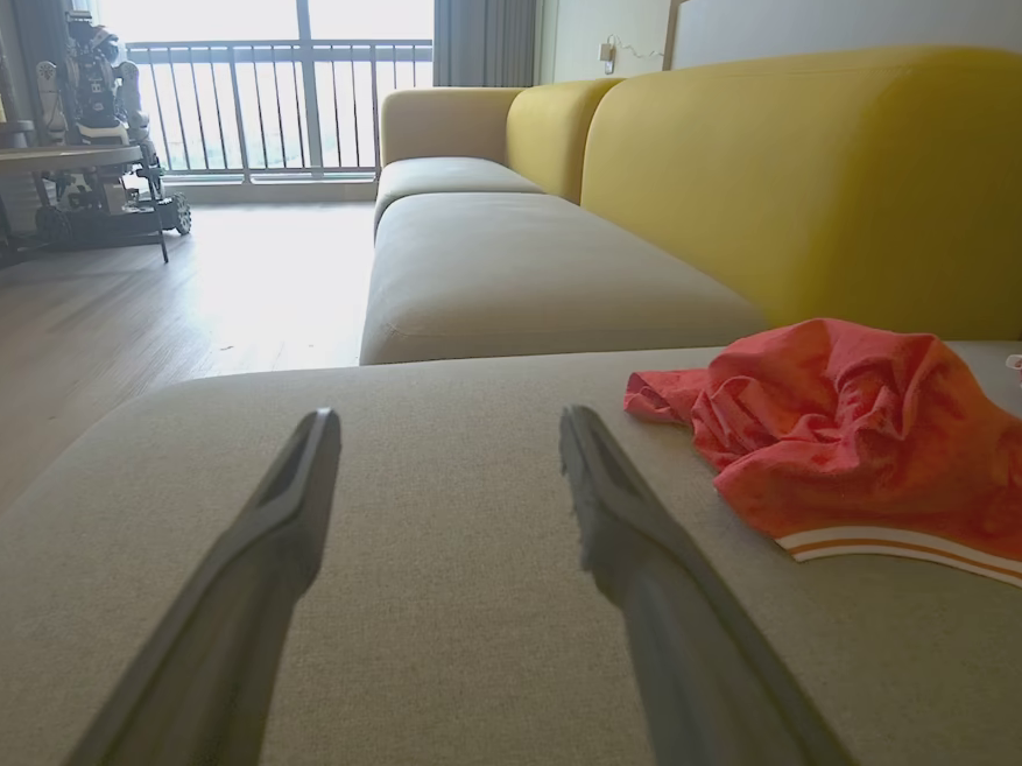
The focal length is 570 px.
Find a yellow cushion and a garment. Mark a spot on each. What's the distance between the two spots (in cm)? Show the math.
Yellow cushion: pixel (852, 177), depth ~ 70.8 cm
Garment: pixel (868, 454), depth ~ 28.3 cm
Difference across the image ~ 39.7 cm
Depth difference = 70.8 - 28.3 = 42.5 cm
Straight-line distance = sqrt(difference across the image**2 + depth difference**2) = sqrt(39.7**2 + 42.5**2) = 58.2 cm
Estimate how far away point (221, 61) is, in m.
3.427
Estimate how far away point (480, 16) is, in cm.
337.2
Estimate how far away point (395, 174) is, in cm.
226.8
